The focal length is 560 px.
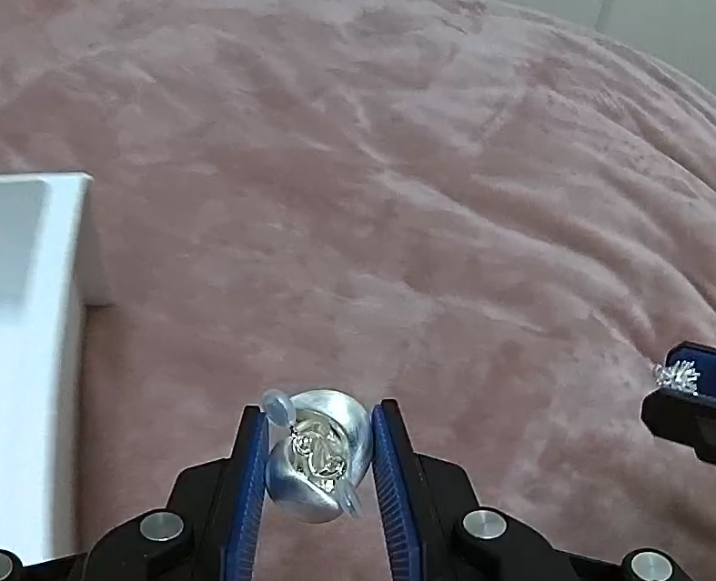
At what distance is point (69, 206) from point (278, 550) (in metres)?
0.174

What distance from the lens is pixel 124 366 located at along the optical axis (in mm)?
269

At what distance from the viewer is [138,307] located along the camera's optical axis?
0.961 ft

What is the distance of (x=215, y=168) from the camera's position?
14.61 inches

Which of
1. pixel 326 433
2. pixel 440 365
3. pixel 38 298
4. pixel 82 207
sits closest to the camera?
pixel 326 433

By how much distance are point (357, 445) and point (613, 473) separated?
216 millimetres

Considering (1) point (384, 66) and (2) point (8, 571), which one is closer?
(2) point (8, 571)

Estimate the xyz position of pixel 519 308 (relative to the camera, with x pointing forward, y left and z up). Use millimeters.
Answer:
(333, -100, -11)

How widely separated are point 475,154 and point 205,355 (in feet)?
0.880

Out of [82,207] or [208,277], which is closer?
[82,207]

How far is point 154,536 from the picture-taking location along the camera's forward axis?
73 millimetres

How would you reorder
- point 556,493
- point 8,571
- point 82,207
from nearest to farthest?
point 8,571 < point 82,207 < point 556,493

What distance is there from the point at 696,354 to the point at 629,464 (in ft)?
0.421

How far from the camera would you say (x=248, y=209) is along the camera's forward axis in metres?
0.352

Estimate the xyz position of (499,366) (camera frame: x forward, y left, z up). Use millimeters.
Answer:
(306, -80, -43)

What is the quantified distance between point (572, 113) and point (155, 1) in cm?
45.3

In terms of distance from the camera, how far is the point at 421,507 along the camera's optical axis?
85 millimetres

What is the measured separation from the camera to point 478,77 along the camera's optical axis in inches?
19.78

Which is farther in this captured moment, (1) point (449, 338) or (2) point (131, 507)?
(1) point (449, 338)

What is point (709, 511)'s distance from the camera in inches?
9.87

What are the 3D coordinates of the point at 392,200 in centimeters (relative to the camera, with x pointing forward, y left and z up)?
(38.1, -2.4, 6.2)

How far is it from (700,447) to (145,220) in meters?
0.317

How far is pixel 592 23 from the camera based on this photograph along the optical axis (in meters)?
1.045
